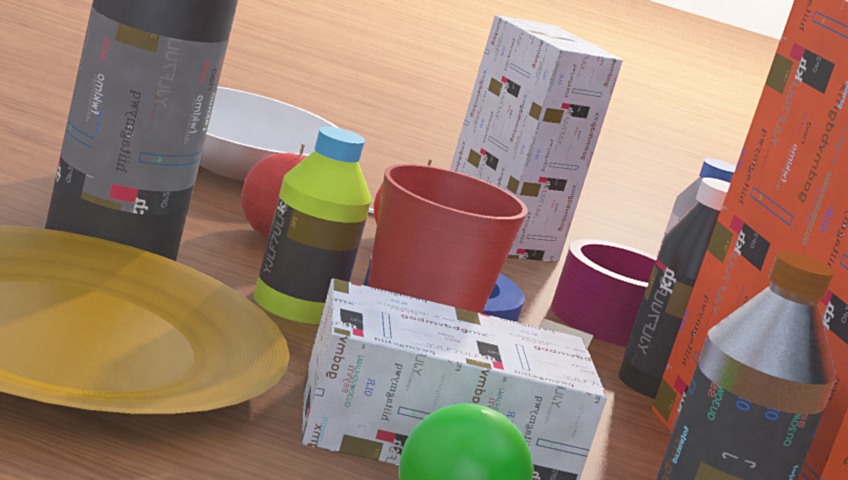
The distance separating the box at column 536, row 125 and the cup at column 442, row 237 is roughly 0.313 m.
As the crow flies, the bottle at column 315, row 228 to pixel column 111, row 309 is 0.138 m.
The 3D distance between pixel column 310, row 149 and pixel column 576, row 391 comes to 0.548 m.
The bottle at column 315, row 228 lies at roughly 0.974 m from the camera.
